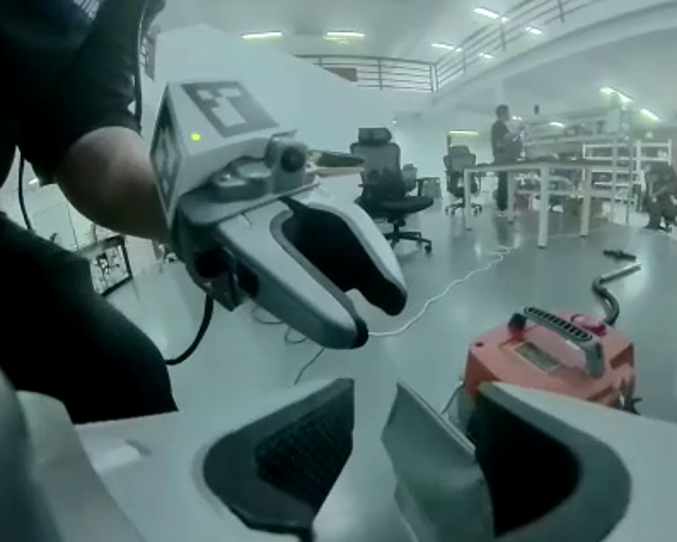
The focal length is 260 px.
Would you say point (611, 69) or the red vacuum cleaner is farther from the camera? Reply in plain English. Write N/A for anything that's not in the picture.
Of the two, point (611, 69) and the red vacuum cleaner, the farther is point (611, 69).
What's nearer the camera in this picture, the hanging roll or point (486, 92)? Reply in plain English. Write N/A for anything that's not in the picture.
N/A
